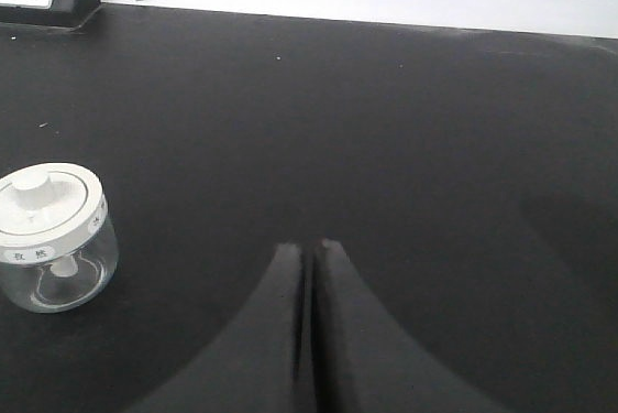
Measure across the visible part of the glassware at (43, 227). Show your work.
True size ≈ 10.4 cm
Endpoints: (24, 168), (71, 309)
Size in the image = √((71 − 24)² + (309 − 168)²) = 149 px
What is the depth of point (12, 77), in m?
0.637
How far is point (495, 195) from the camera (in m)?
0.503
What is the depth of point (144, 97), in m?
0.614
